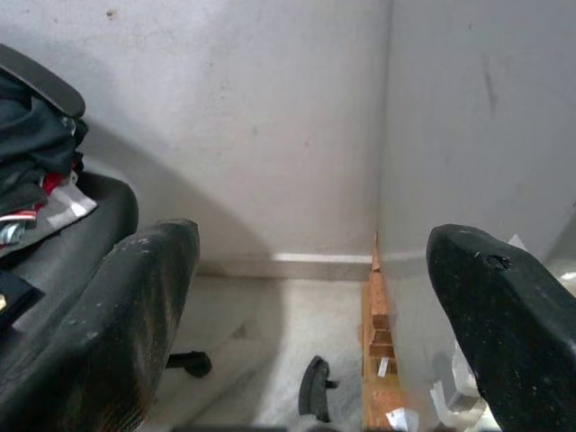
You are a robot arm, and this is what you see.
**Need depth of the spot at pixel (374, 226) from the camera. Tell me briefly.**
Looks like 80 cm.

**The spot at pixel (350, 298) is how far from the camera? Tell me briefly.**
90 cm.

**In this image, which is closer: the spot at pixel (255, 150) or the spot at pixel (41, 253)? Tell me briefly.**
Closer: the spot at pixel (41, 253)

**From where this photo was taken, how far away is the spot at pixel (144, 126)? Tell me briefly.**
About 68 cm from the camera.

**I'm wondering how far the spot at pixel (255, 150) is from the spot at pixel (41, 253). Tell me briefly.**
Close to 38 cm.

